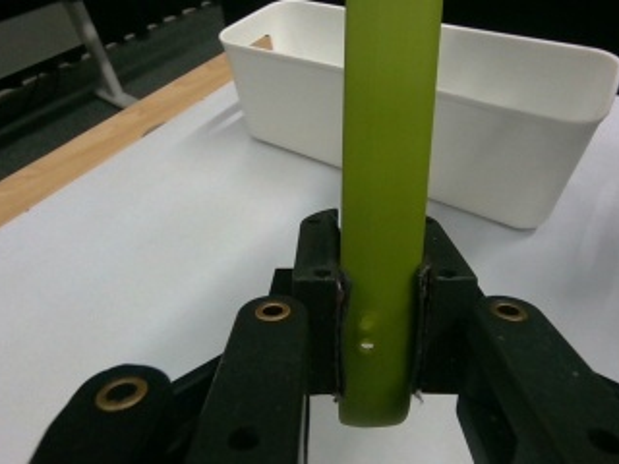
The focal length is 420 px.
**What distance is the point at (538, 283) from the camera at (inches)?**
10.2 in from the camera.

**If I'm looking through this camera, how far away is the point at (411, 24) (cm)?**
It's 6.9 cm away.

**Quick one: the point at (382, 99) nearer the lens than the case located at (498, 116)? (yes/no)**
yes

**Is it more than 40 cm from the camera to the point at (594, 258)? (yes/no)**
no

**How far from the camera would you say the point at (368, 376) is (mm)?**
Looks like 87 mm.

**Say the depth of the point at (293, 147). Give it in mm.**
It's 367 mm away.

